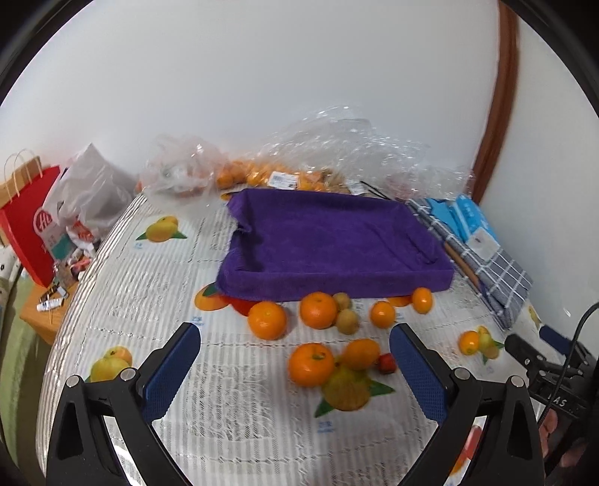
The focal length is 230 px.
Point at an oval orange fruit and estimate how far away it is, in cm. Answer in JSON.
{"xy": [267, 317], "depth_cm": 21.7}
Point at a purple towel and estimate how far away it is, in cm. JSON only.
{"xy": [296, 243], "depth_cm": 34.4}
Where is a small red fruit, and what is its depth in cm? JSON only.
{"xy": [385, 365], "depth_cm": 20.3}
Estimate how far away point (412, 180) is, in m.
0.516
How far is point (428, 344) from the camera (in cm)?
24.3
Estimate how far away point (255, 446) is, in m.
0.145
